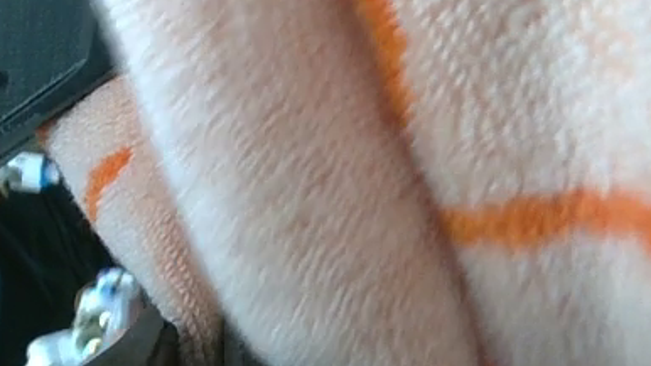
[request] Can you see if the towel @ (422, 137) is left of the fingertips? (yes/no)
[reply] no
